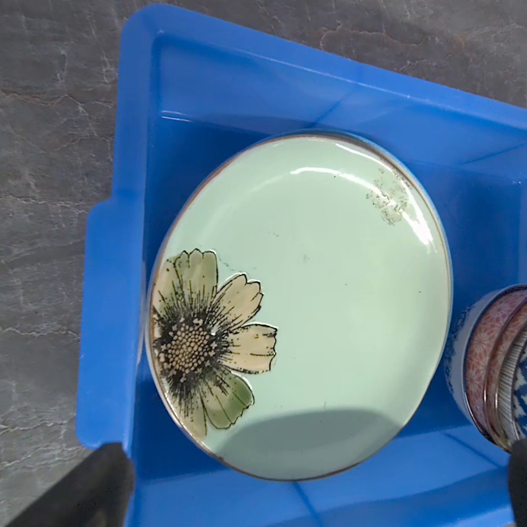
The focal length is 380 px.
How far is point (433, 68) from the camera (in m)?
0.34
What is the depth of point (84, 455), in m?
0.23
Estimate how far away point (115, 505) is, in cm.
9.0
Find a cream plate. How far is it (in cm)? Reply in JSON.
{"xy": [302, 285], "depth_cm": 24.7}
